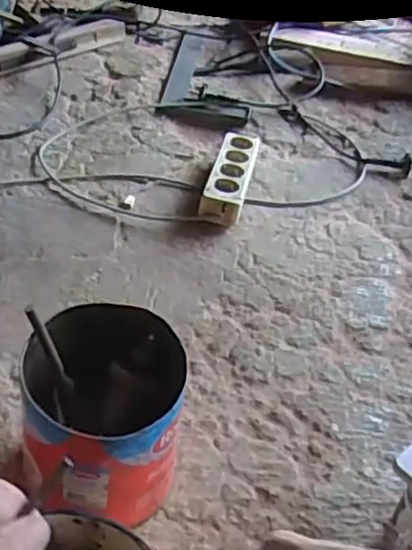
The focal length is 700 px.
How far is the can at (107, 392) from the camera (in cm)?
65.5
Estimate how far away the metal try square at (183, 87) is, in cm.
132.1
